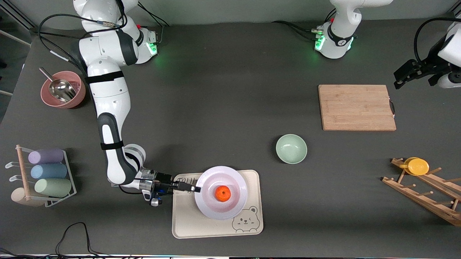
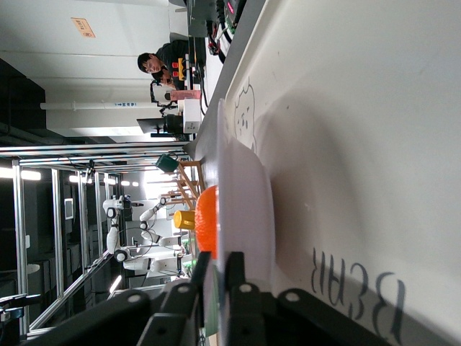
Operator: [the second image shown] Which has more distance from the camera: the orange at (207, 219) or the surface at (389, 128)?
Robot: orange at (207, 219)
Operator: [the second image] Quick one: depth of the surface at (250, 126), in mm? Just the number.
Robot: 325
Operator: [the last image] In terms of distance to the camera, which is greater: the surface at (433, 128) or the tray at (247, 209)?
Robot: tray at (247, 209)
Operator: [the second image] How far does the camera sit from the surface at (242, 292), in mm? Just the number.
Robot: 115
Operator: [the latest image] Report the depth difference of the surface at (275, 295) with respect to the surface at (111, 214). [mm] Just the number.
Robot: -2329
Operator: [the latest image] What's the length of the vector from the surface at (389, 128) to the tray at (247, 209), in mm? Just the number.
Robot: 92
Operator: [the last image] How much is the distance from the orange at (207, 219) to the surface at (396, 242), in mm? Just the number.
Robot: 136
